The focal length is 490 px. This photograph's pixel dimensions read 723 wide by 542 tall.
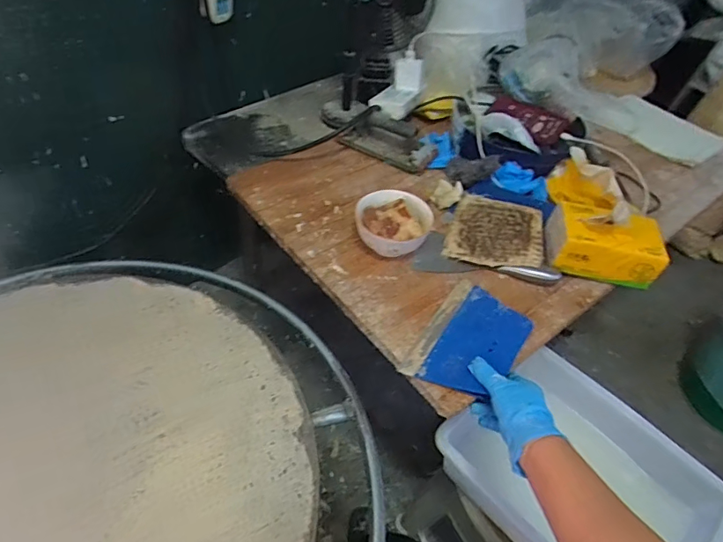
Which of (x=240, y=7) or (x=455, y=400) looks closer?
(x=455, y=400)

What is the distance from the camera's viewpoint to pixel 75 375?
22.18 inches

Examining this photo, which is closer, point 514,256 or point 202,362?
point 202,362

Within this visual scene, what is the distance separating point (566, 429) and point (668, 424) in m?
0.607

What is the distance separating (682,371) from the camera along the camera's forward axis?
130.8 cm

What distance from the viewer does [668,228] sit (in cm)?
100.4

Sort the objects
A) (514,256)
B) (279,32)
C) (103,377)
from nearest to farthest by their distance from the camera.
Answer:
(103,377), (514,256), (279,32)

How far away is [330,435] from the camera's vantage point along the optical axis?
112.2 centimetres

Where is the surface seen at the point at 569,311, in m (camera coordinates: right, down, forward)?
(0.308, 0.061, 0.726)

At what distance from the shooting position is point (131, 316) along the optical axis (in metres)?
0.627

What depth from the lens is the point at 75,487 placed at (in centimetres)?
49.4

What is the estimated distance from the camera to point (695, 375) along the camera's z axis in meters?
1.271

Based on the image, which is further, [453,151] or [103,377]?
[453,151]

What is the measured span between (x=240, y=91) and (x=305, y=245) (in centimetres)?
57.5

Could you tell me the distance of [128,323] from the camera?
61.9cm

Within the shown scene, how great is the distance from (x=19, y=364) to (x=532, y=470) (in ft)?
1.894

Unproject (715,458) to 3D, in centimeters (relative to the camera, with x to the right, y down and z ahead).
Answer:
(87.4, 46.4, 120.9)

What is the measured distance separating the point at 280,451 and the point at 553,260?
51.2 cm

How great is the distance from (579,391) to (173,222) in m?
0.929

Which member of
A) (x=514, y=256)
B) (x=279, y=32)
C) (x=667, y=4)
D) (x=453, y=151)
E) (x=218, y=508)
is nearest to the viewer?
(x=218, y=508)

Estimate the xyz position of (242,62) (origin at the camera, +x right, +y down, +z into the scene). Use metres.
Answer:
(-0.271, -0.477, 1.118)

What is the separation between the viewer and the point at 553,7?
1.777 meters

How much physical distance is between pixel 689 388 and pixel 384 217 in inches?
41.77
